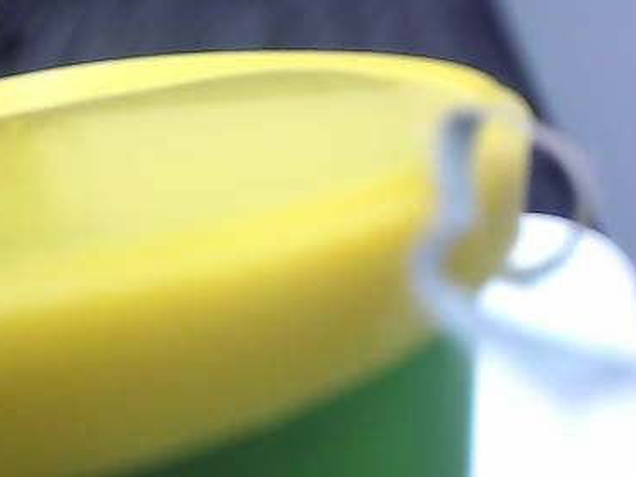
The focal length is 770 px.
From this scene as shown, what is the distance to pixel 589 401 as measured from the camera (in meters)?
0.360

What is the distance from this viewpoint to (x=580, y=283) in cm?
41.0

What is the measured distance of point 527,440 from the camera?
0.346 m

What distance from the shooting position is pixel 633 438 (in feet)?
1.137

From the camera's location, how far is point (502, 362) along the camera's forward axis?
14.83 inches

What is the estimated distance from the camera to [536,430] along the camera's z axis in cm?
35.0

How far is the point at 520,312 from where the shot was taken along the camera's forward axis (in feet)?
1.305

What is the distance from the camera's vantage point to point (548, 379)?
37.0 cm
